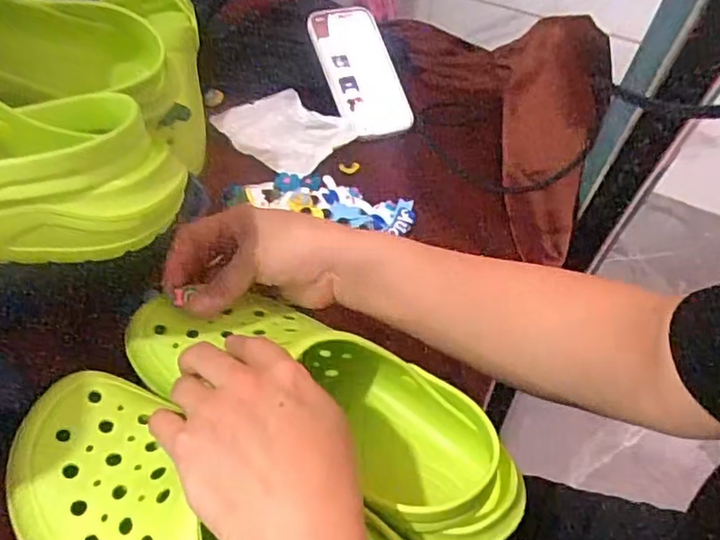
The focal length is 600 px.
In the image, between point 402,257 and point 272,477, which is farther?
point 402,257

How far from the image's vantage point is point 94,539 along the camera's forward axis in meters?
0.32

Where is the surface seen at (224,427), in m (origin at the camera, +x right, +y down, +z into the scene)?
(-0.065, 0.076, 0.291)

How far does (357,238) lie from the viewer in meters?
0.40

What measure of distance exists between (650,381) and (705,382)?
31 millimetres

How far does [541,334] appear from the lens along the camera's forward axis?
1.300ft

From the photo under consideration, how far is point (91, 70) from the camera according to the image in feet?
1.67

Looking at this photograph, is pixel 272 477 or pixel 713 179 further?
pixel 713 179

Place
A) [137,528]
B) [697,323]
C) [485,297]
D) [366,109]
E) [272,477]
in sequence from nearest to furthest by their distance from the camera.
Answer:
[272,477], [137,528], [697,323], [485,297], [366,109]

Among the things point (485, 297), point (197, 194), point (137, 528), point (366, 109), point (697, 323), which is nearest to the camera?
point (137, 528)

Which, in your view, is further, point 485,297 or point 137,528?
point 485,297

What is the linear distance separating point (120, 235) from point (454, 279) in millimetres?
210

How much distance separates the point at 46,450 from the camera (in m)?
0.35

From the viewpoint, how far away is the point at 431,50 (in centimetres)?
79.0

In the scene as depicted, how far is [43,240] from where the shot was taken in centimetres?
30.5

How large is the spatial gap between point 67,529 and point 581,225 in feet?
1.61

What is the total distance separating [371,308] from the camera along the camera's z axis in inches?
16.17

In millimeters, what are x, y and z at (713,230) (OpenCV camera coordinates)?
(946, -106, 1604)

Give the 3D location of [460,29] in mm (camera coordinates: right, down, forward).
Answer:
(273, -650, 1639)

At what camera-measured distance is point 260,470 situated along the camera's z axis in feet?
0.92

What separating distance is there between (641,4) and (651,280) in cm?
66.5

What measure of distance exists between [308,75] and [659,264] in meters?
1.12
